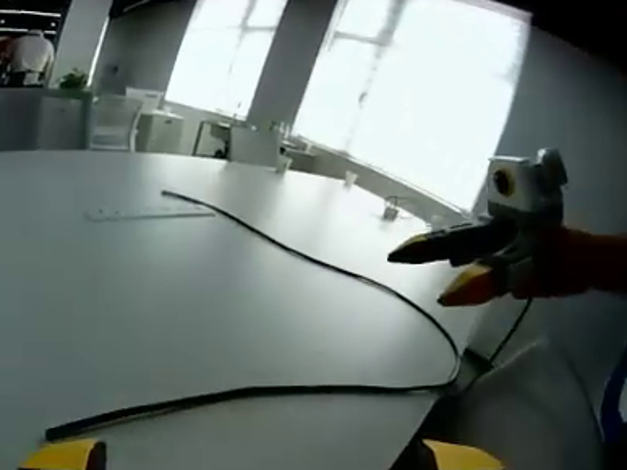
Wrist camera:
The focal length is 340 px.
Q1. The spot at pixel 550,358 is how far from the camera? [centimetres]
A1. 31.3

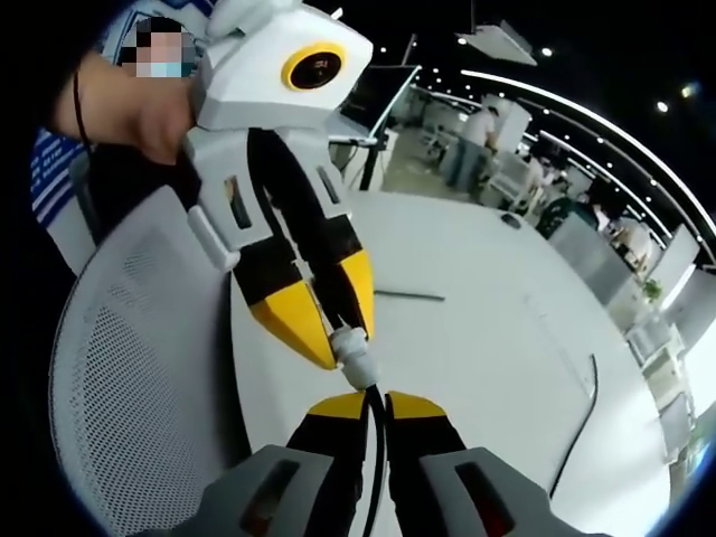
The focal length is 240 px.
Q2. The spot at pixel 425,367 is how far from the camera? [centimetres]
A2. 29.4

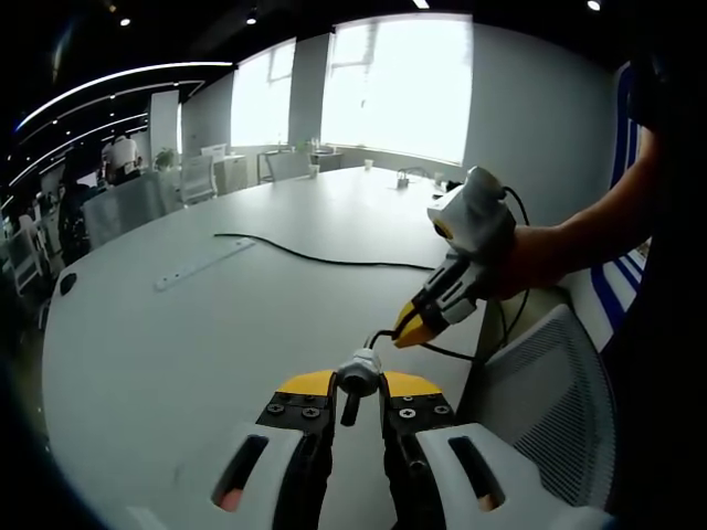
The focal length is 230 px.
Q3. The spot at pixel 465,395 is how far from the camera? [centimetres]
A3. 29.7

